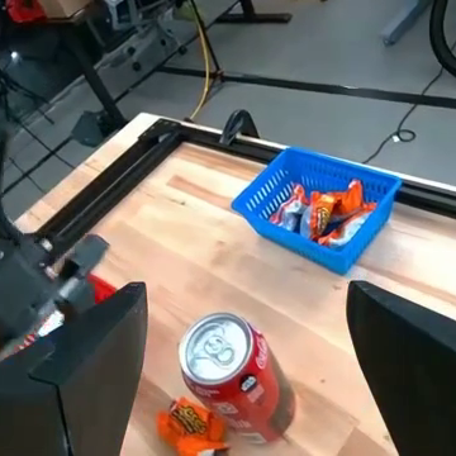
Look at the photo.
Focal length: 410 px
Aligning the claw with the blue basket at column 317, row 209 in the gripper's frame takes 99 millimeters to the right and 82 millimeters down.
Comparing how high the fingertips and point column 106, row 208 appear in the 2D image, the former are lower.
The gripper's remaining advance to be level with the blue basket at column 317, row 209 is 328 millimeters.
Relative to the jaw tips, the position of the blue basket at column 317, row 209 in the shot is higher.
